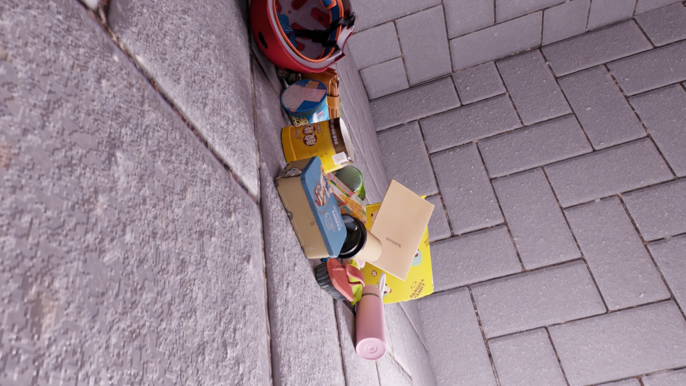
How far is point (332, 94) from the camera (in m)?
1.044
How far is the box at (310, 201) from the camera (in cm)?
85.1
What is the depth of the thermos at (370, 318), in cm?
111.9
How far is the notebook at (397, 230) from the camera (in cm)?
119.5
